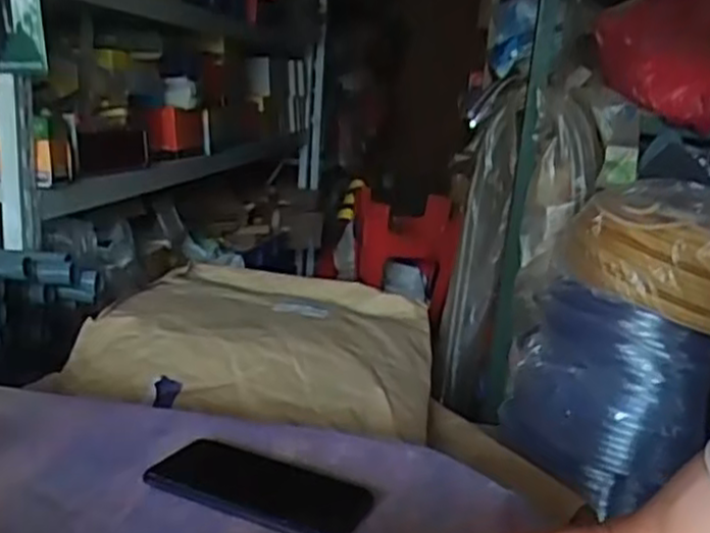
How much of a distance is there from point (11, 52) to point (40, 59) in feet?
0.125

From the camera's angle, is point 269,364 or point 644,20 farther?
point 644,20

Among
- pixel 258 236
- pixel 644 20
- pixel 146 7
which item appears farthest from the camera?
pixel 258 236

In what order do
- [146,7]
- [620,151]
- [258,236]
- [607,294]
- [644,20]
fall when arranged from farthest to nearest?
[258,236], [146,7], [644,20], [620,151], [607,294]

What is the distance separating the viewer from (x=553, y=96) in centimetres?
125.7

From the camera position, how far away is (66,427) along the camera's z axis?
643mm

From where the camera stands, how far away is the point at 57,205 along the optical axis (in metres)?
1.249

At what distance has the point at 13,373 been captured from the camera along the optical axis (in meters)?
0.927

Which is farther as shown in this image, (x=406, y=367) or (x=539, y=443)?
(x=406, y=367)

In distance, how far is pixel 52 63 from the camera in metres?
1.090

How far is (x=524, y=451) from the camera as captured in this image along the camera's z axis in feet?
3.582

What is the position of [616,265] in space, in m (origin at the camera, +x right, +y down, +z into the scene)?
(0.332, -0.001, 0.966)

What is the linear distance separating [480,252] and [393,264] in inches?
59.13

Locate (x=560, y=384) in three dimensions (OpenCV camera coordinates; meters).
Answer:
(0.275, 0.158, 1.009)

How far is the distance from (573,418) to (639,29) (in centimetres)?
65.6

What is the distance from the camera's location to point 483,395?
4.518ft

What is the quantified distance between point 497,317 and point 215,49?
1083 millimetres

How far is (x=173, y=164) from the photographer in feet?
5.836

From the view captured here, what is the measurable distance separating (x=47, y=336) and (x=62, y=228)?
0.799 feet

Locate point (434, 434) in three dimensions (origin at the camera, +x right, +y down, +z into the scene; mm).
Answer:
(116, 247, 1109)

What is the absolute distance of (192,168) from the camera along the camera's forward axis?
6.197 feet

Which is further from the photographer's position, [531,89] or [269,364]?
[531,89]

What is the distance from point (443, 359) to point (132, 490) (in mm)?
931
